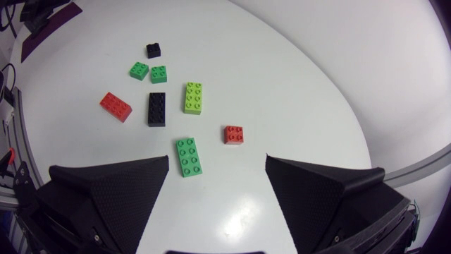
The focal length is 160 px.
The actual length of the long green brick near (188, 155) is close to 2.5 in.
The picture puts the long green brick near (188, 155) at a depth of 10.1 in.
